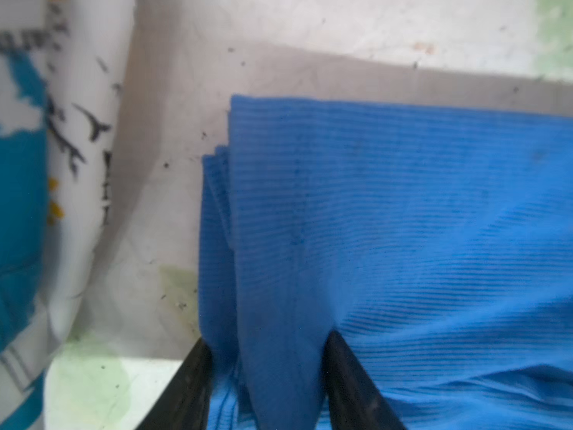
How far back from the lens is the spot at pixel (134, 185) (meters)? 0.074 meters or so.
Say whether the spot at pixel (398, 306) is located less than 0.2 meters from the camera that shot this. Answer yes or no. Yes.
